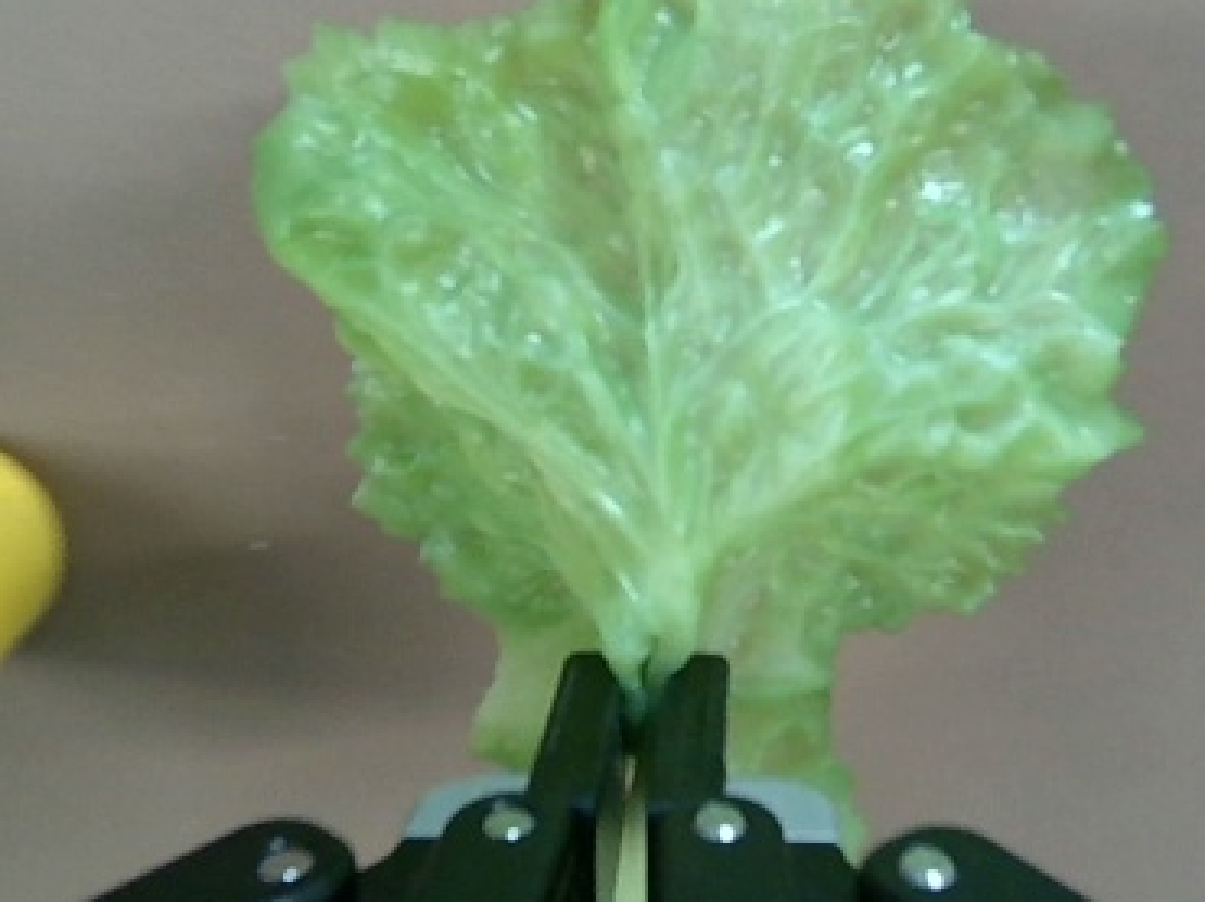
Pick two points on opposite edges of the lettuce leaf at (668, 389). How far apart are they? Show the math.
True span: about 11.2 cm
Endpoints: (355, 501), (1156, 215)
Span in the image = sqrt((1156 - 355)^2 + (501 - 215)^2) = 851 px
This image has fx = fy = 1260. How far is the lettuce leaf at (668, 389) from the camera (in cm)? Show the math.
Depth = focal length * true span / span in the image = 1260 * 11.2 / 851 = 16.6 cm
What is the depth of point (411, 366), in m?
0.151
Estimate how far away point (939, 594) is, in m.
0.167
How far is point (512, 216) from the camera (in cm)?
15.2
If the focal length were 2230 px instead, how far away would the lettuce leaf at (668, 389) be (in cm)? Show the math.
Depth = focal length * true span / span in the image = 2230 * 11.2 / 851 = 29.3 cm
